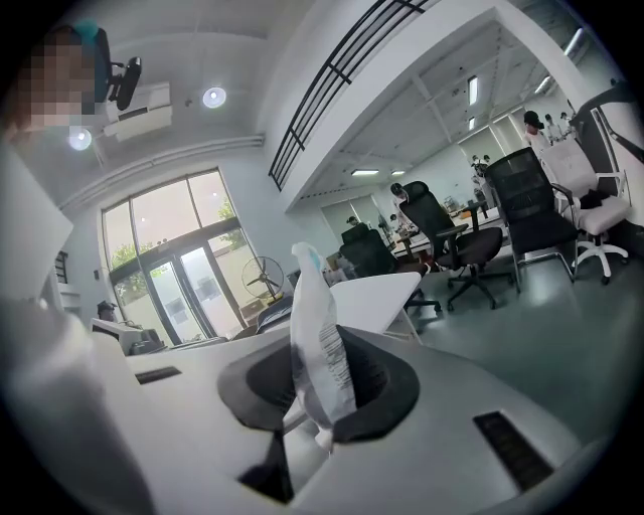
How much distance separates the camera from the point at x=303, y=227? 4.23 metres
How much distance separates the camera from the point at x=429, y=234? 1.10 metres
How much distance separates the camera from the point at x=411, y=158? 4.20 metres
